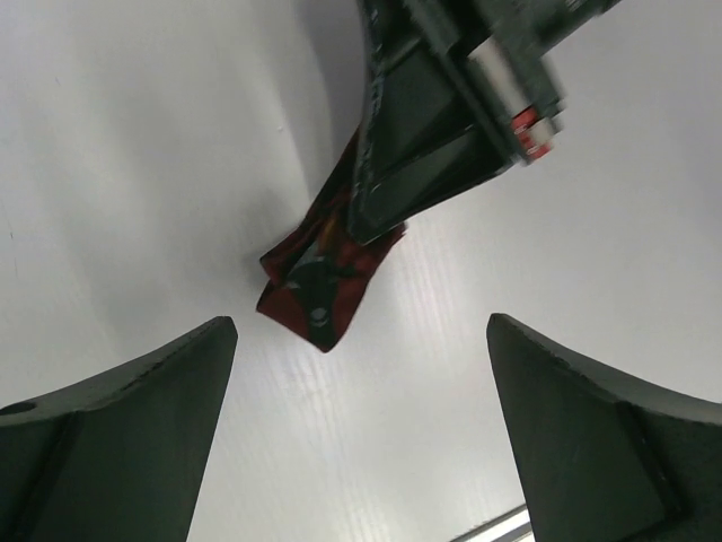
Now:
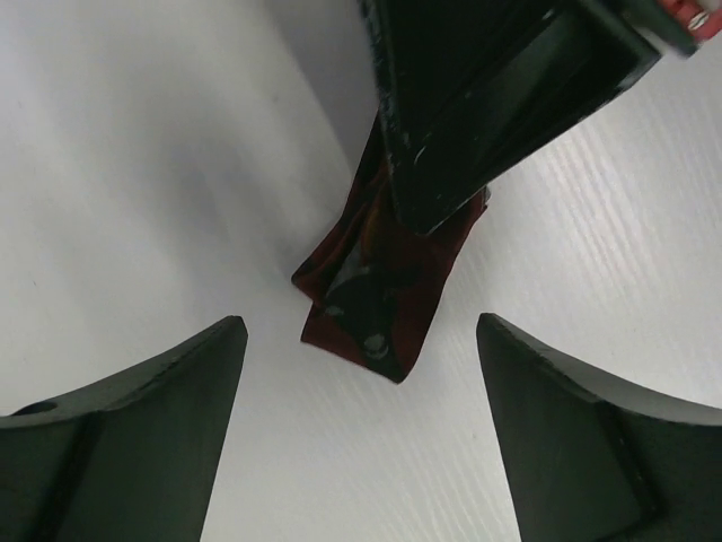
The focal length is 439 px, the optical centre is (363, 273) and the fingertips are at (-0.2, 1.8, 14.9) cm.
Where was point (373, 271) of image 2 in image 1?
[326, 261]
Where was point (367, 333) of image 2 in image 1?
[314, 306]
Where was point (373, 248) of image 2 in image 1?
[327, 247]
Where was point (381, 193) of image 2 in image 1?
[337, 211]
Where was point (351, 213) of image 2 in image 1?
[311, 221]
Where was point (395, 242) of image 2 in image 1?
[339, 246]
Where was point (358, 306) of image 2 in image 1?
[311, 284]
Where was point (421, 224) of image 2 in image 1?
[364, 235]
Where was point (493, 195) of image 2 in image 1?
[407, 228]
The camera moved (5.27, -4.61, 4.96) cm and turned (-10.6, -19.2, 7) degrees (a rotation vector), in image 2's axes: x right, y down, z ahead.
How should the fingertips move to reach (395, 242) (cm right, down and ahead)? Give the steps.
Same point in image 1: (339, 246)
Lens distortion: small
Without the rotation = (339, 246) rotated by (10.6, 19.2, -7) degrees = (482, 153)
Disparity in y = 153 - 242 = -89 px
Pixels from centre = 153 - 273 = -120 px
Depth = (focal length · move down - pixels from centre · move ahead) / disparity = (439 · (-4.61) - (-120) · 4.96) / (-89) = (-2023.79 - (-595.2)) / (-89) = -1428.59 / (-89) = 16.1 cm
Right of the camera = (x - centre x) · depth / focal length = (395 - 363) · 16.1 / 439 = 1.2 cm
Down from the camera = (y - centre y) · depth / focal length = (242 - 273) · 16.1 / 439 = -1.1 cm
From the fingertips = (right, down, depth) - fingertips = (1.2, -1.1, 16.1) - (-0.2, 1.8, 14.9) = (1.4, -2.9, 1.2) cm
Between the fingers? no
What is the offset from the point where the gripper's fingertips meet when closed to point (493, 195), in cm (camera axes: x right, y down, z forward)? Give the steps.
Same point in image 1: (407, 228)
Lens distortion: small
Without the rotation = (407, 228) rotated by (10.6, 19.2, -7) degrees = (560, 118)
Disparity in y = 118 - 195 = -77 px
Pixels from centre = 118 - 273 = -155 px
Depth = (focal length · move down - pixels from centre · move ahead) / disparity = (439 · (-4.61) - (-155) · 4.96) / (-77) = (-2023.79 - (-768.8)) / (-77) = -1254.99 / (-77) = 16.3 cm
Right of the camera = (x - centre x) · depth / focal length = (493 - 363) · 16.3 / 439 = 4.8 cm
Down from the camera = (y - centre y) · depth / focal length = (195 - 273) · 16.3 / 439 = -2.9 cm
From the fingertips = (right, down, depth) - fingertips = (4.8, -2.9, 16.3) - (-0.2, 1.8, 14.9) = (5.0, -4.7, 1.4) cm
Between the fingers? no
